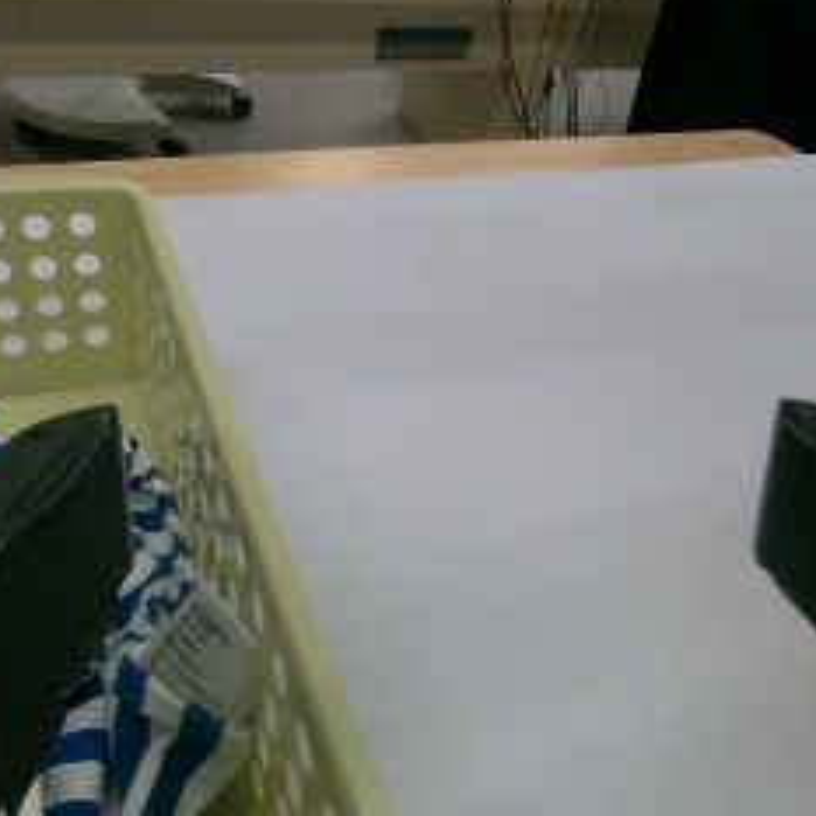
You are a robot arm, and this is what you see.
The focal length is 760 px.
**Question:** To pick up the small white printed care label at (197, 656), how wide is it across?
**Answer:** It's about 0.9 inches across.

